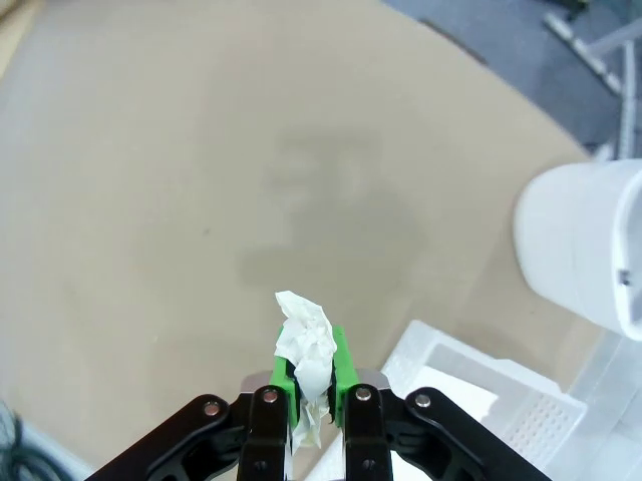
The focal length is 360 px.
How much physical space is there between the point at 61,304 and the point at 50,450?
9.07 inches

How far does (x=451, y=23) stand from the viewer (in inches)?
43.13

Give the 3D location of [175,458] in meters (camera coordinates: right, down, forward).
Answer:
(-0.037, 0.053, 0.076)

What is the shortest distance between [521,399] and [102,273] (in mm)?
456

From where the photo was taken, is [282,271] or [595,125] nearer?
[282,271]

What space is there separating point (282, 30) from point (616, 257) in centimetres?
31.3

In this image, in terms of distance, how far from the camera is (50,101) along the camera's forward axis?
0.273 meters

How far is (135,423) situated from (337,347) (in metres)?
0.321

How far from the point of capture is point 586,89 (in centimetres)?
116.0

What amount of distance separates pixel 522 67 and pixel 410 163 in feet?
4.124

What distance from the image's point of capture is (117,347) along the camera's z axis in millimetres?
312

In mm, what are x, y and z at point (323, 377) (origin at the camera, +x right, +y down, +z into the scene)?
(1, 45, 123)

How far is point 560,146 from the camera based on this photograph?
11.92 inches

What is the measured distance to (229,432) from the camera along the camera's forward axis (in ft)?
0.291

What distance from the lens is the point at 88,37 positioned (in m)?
0.265

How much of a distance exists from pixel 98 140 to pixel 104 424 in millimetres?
303

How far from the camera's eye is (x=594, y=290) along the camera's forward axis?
0.684 ft

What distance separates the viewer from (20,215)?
288mm

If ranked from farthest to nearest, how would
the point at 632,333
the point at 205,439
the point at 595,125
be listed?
1. the point at 595,125
2. the point at 632,333
3. the point at 205,439

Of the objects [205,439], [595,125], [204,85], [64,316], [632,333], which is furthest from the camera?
[595,125]

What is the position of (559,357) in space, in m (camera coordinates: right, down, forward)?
(0.268, 0.122, 0.338)

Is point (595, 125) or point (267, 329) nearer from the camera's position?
point (267, 329)

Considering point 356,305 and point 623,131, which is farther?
point 623,131
